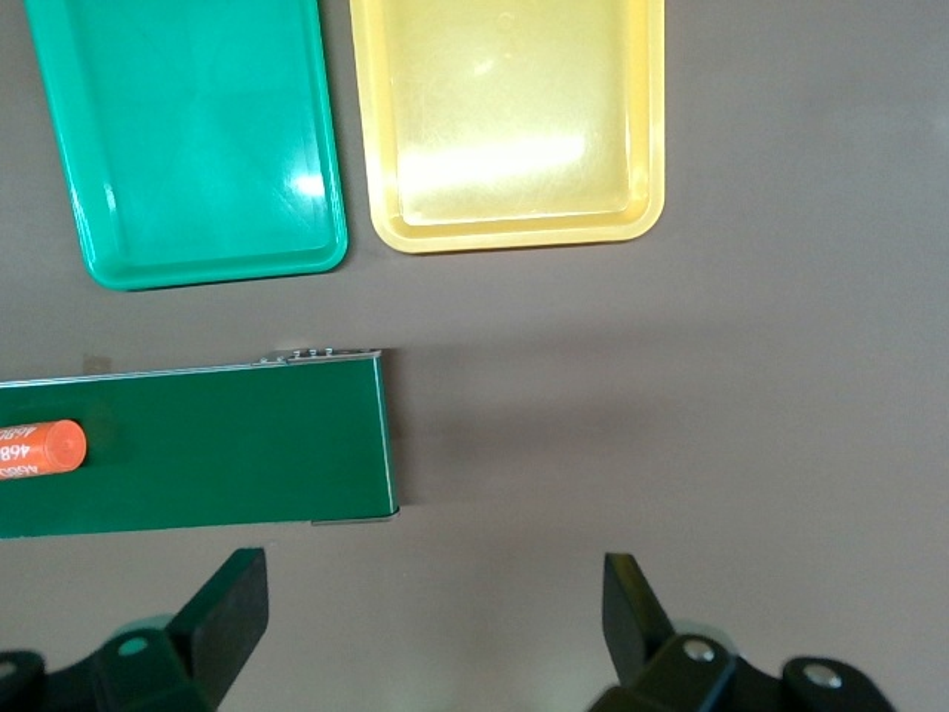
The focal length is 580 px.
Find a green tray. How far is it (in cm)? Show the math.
Location: (189, 107)
Edges: (59, 150), (330, 116)
Size in the image = sqrt((330 - 59)**2 + (150 - 116)**2) = 273 px
Physical size ~ 25.1 cm
Depth = focal length * physical size / size in the image = 580 * 25.1 / 273 = 53.3 cm
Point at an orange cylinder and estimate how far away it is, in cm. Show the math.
Location: (40, 448)
Edges: (39, 422), (45, 474)
Size in the image = sqrt((45 - 39)**2 + (474 - 422)**2) = 52 px
Physical size ~ 4.6 cm
Depth = focal length * physical size / size in the image = 580 * 4.6 / 52 = 51.3 cm
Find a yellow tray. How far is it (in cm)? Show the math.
Location: (515, 122)
Edges: (364, 126), (663, 126)
Size in the image = 663 - 364 = 299 px
Physical size ~ 26.6 cm
Depth = focal length * physical size / size in the image = 580 * 26.6 / 299 = 51.6 cm
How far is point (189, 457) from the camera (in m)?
0.526
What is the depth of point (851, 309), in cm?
55.4
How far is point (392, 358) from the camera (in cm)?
57.4
